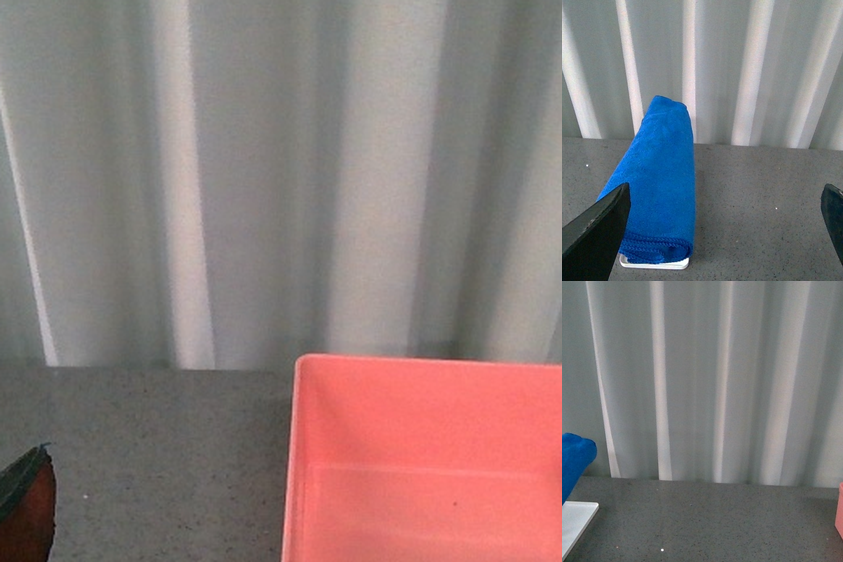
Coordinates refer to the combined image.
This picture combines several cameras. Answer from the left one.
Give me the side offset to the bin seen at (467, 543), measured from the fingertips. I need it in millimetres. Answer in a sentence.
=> With respect to the gripper tips, the lateral displacement of the bin seen at (467, 543) is 142 millimetres right.
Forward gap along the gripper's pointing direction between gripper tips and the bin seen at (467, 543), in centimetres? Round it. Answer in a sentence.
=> Depth-wise, along the approach, the bin seen at (467, 543) lies in front of the fingers by 25 centimetres.
